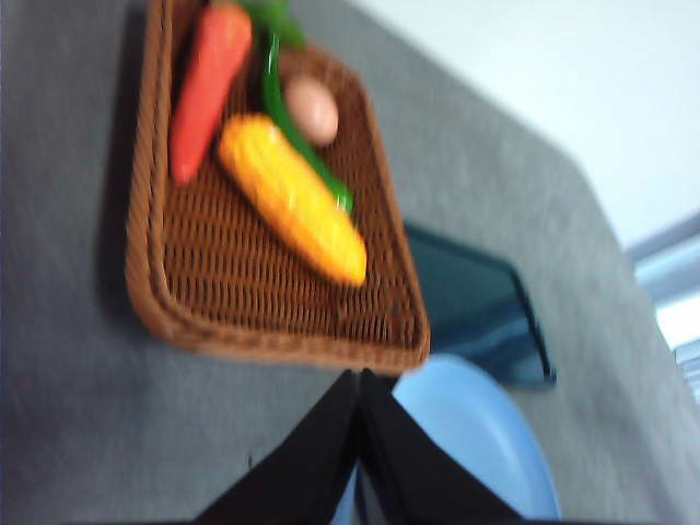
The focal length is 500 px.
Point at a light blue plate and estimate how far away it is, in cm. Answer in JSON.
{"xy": [476, 439], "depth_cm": 42.0}
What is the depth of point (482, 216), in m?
0.642
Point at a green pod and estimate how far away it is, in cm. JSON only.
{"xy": [296, 136], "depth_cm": 39.3}
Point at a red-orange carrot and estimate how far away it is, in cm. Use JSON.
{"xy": [206, 86], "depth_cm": 32.8}
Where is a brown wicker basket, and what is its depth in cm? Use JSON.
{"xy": [253, 317], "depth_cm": 31.0}
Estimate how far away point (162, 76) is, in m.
0.287
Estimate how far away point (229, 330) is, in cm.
22.9
